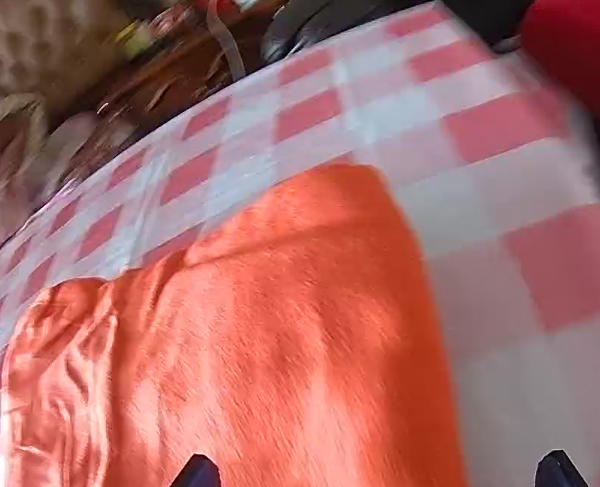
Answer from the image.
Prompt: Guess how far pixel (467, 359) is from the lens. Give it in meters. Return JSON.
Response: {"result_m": 0.157}

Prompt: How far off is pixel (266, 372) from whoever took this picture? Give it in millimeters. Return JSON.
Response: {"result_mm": 150}

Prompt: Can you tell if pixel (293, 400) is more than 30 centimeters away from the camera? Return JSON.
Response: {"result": false}

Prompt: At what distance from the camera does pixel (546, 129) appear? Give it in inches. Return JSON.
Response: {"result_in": 8.7}

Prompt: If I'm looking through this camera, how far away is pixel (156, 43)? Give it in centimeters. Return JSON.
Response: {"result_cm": 125.1}

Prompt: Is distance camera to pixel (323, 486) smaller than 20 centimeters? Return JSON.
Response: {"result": true}

